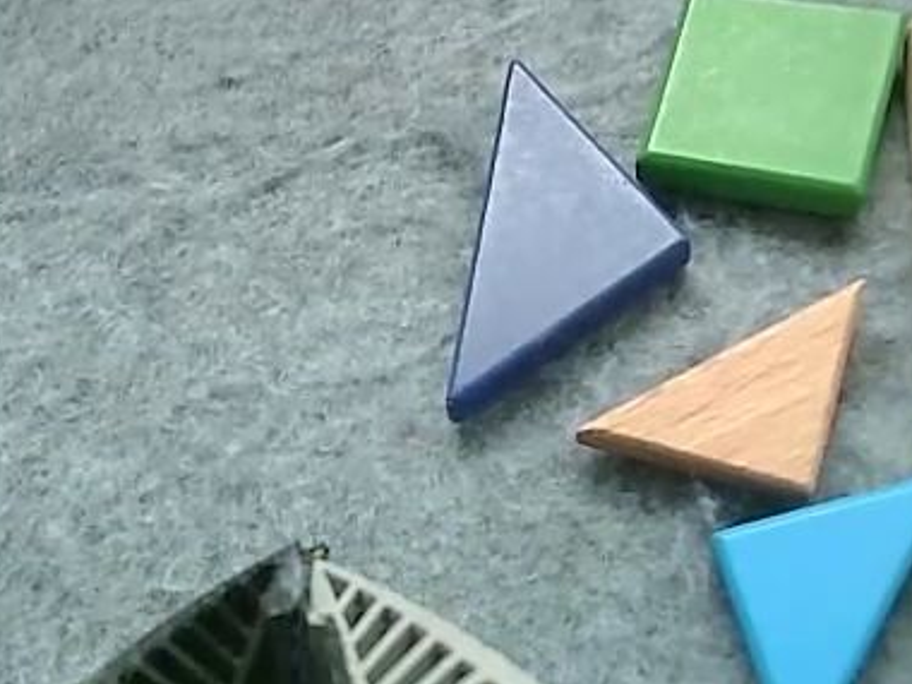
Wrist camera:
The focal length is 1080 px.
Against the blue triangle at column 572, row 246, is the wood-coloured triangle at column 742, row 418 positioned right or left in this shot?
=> right
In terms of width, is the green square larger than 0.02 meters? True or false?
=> true
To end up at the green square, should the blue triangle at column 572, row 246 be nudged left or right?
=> right
